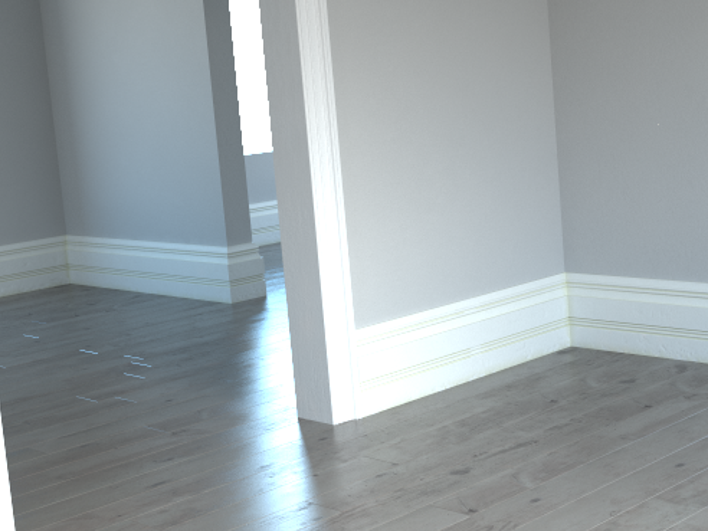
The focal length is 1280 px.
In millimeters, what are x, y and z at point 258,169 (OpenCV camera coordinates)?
(-796, -809, 10745)

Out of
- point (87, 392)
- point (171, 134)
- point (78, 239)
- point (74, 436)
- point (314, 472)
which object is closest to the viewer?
point (314, 472)

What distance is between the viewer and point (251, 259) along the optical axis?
8.22m

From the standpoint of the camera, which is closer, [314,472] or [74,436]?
[314,472]

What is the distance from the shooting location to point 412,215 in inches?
213

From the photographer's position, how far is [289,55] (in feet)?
16.4

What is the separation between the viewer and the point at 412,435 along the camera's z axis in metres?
4.92

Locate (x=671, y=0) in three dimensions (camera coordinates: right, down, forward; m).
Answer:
(1.38, -1.15, 5.44)

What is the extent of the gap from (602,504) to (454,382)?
5.45ft

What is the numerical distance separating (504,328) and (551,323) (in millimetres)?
349

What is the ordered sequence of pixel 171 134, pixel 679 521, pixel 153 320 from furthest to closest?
1. pixel 171 134
2. pixel 153 320
3. pixel 679 521

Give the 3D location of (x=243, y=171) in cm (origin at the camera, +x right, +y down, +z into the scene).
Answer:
(-70, -60, 819)

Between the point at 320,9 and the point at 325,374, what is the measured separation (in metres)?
1.45

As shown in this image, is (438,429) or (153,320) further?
(153,320)

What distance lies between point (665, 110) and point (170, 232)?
4.01m

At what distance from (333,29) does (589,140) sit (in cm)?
149

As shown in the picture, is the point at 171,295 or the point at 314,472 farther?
the point at 171,295

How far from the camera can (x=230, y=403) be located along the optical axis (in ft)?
18.5

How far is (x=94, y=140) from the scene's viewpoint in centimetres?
909

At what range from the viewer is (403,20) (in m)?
5.32

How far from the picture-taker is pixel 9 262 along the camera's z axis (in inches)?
364

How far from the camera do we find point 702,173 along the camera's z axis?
215 inches

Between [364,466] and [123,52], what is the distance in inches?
191
